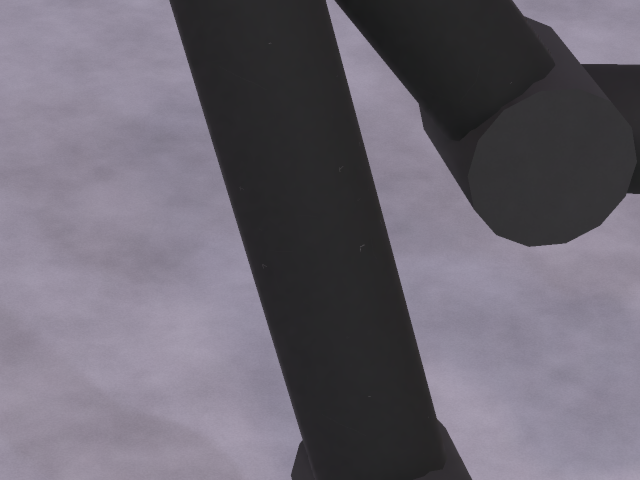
between pixel (287, 110) and pixel (341, 20) which is further from camera
Reply in plain English.
Pixel (341, 20).
between pixel (383, 476) and pixel (577, 257) which is further from camera
Reply in plain English.
Pixel (577, 257).
between pixel (315, 458) and pixel (446, 178) which is further from camera
Reply in plain English.
Pixel (446, 178).
At what distance from the camera does pixel (445, 433) appear? Reply in plain English.
Its depth is about 75.0 cm.
What's the as-the-crow-flies distance from pixel (383, 476) to pixel (315, 458)? Reply in plain English.
Around 2.2 cm, point to point.
If I drew a straight line from pixel (445, 433) to pixel (577, 257), how long would it be? Reply in plain English.
I get 37.3 cm.
What's the 3D distance pixel (446, 178) to pixel (287, 110)? Reply in plain English.
I get 54.6 cm.
